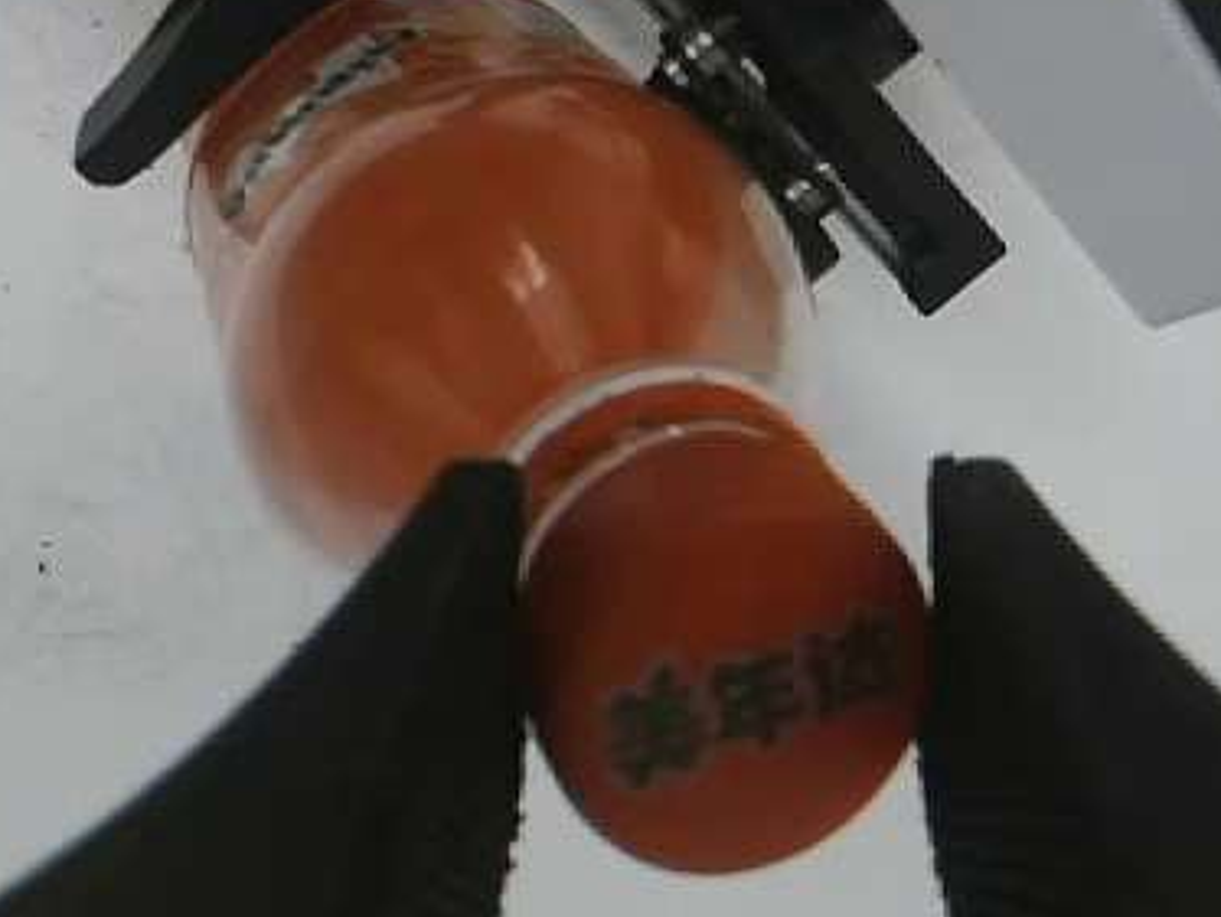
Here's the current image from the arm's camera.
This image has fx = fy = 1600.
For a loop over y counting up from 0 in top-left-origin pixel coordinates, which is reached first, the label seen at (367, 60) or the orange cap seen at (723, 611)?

The label.

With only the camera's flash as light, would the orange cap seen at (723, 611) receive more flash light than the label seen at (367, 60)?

Yes.

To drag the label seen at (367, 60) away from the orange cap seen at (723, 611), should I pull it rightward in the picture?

No.

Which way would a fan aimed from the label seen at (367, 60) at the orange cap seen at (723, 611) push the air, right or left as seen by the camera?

Right.

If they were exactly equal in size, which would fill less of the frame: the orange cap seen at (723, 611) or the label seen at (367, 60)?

The label.

